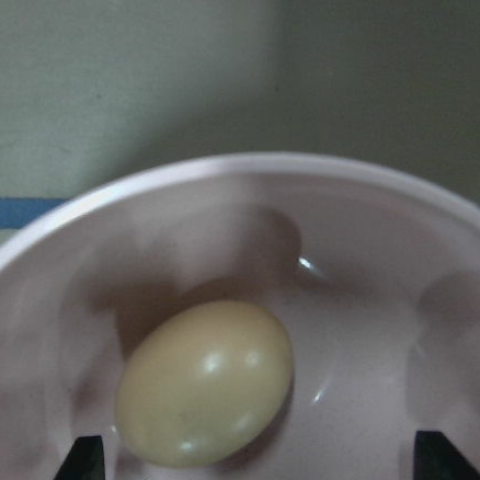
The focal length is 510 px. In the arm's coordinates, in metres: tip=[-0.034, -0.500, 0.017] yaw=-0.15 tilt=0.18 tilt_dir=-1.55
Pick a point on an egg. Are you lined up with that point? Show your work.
Egg: pixel (204, 384)
Going straight down, the gripper lands at: (247, 403)
Gap right in the picture ~ -0.015 m
Gap up in the picture ~ 0.032 m
Picture right, in the arm's axes = (cos(yaw), sin(yaw)) = (cos(-0.15), sin(-0.15)) = (0.989, -0.149)
Picture up, in the arm's axes = (-sin(yaw), cos(yaw)) = (0.149, 0.989)
Move = gap right * picture right + gap up * picture up = -0.015 * (0.989, -0.149) + 0.032 * (0.149, 0.989) = (-0.010, 0.034) m
Goal = tip + move = (-0.034, -0.500) + (-0.010, 0.034) = (-0.044, -0.466) m
Distance to move = sqrt((-0.010)**2 + 0.034**2) = 0.035 m
Lined up (within 0.02 m)? 0.035 >= 0.02, so no
